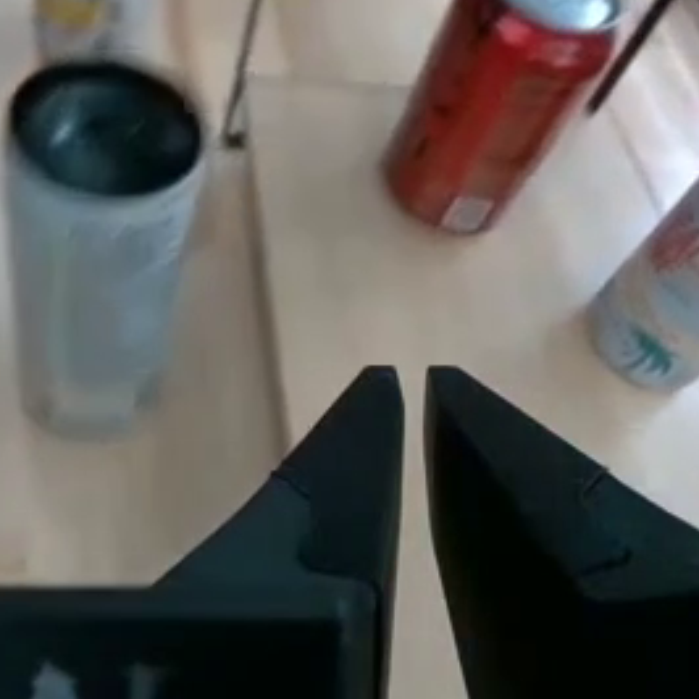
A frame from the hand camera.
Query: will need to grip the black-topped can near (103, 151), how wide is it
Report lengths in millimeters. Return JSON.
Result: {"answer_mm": 49}
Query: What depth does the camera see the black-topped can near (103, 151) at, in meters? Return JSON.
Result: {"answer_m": 0.233}
